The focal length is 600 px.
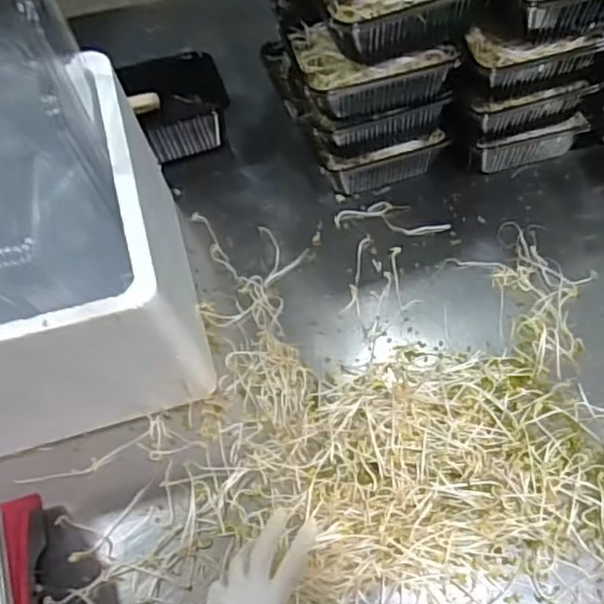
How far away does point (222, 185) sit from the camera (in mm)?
891

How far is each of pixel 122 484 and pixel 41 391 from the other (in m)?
0.123

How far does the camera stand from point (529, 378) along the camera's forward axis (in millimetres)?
660

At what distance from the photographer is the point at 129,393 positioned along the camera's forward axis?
661 mm

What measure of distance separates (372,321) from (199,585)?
1.155 feet

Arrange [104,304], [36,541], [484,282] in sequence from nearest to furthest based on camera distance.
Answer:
1. [104,304]
2. [36,541]
3. [484,282]

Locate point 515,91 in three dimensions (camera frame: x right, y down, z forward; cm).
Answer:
(25.0, -23.9, 72.1)

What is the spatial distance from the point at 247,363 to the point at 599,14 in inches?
20.99

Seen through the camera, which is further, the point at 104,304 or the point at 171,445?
the point at 171,445

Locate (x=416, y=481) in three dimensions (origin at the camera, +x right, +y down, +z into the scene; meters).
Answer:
(0.119, 0.188, 0.601)

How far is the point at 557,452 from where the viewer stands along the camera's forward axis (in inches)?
23.88

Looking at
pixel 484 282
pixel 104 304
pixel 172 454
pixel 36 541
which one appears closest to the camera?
pixel 104 304

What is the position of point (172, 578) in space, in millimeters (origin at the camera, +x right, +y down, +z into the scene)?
(-130, 281, 605)

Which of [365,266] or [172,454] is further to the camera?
[365,266]

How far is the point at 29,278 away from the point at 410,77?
0.428m

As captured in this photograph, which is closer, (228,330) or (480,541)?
(480,541)

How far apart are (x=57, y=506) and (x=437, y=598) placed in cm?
41.3

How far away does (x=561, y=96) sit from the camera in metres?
0.749

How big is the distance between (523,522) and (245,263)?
0.461 metres

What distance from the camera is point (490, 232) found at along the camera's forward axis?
786 millimetres

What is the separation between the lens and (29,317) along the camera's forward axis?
55.6 centimetres

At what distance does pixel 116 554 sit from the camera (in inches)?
24.63

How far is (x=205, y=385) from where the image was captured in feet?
2.316
